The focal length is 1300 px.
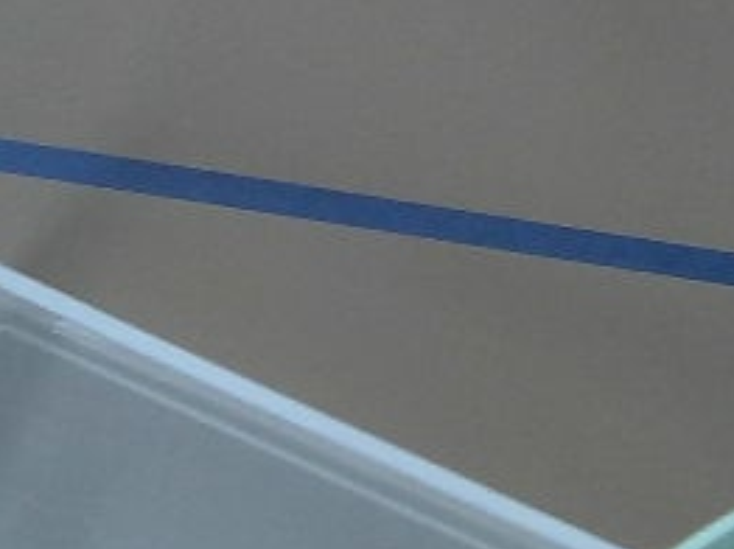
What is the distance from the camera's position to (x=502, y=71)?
0.401m

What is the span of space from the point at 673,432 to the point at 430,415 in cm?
7.3

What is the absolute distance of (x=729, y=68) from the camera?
1.324 feet

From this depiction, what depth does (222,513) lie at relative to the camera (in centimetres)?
38.2

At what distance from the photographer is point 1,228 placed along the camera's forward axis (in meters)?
0.389

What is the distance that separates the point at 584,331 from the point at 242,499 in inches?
4.47

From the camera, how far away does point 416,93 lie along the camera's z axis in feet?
1.309

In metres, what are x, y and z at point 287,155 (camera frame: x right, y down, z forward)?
(-0.024, -0.036, 0.395)

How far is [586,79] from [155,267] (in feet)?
0.471

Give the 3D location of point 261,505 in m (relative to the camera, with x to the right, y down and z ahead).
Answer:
(-0.031, 0.068, 0.383)

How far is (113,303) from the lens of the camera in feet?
1.273

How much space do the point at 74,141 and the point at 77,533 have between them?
0.117 metres

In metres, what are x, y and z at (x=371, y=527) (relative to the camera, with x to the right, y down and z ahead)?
(0.001, 0.075, 0.383)

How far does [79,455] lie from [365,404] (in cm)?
8.5

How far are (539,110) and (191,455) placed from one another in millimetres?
148

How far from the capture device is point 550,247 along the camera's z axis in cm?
39.6

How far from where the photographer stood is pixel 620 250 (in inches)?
15.60

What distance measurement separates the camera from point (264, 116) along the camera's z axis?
39.6cm
